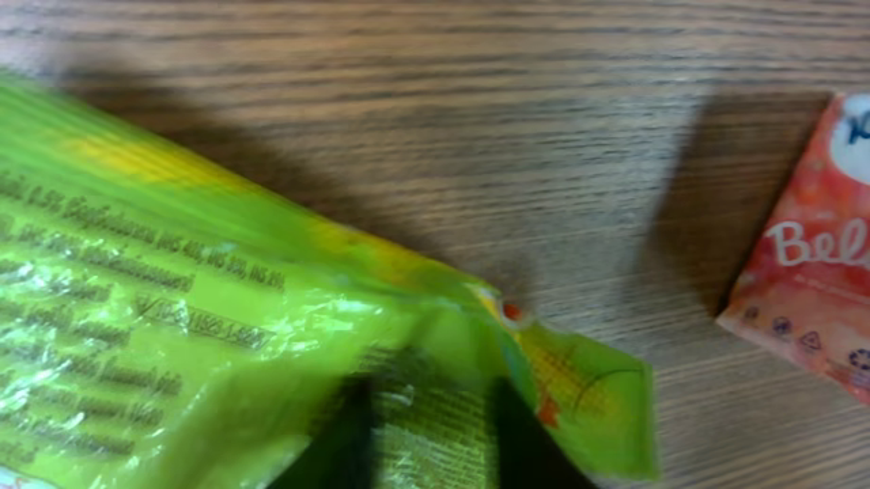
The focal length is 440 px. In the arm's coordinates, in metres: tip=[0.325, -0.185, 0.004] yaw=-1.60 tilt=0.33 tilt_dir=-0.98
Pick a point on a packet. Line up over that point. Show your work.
Packet: at (798, 307)
Where the gripper would land: (431, 401)
Offset right in the image ≈ 0.099 m
Offset up in the image ≈ 0.013 m
Image right, in the arm's axes = (cos(yaw), sin(yaw)) = (cos(-1.60), sin(-1.60)) = (-0.029, -1.000)
Image up, in the arm's axes = (-sin(yaw), cos(yaw)) = (1.000, -0.029)
Move = offset right × image right + offset up × image up = 0.099 × (-0.029, -1.000) + 0.013 × (1.000, -0.029) = (0.010, -0.099) m
New position = tip + move = (0.325, -0.185) + (0.010, -0.099) = (0.335, -0.284) m
Length of the move = √(0.010² + (-0.099)²) = 0.100 m
Lined up before the move (within 0.02 m)? 0.100 ≥ 0.02, so no
